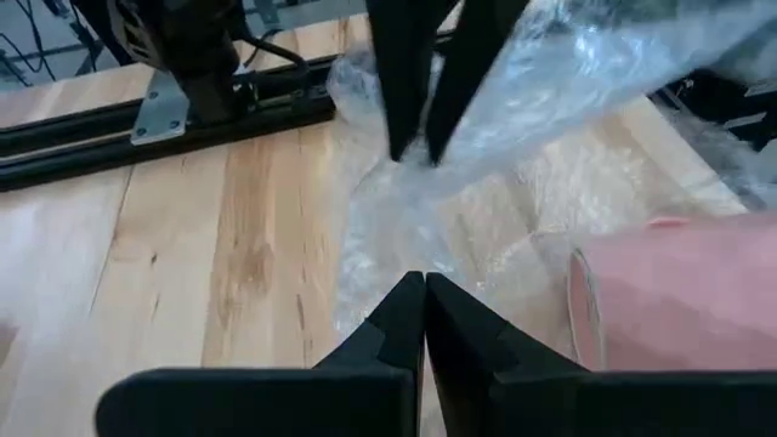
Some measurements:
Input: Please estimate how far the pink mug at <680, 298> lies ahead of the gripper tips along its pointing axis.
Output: Projected onto the approach axis, the distance from the fingertips to the pink mug at <680, 298> comes to 0.08 m.
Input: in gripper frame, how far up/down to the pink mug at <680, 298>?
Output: For the arm to point straight at the pink mug at <680, 298>, its up/down shift in the gripper frame is 0.05 m down.
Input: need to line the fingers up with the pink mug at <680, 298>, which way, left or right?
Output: To line up with the pink mug at <680, 298>, the gripper must shift right.
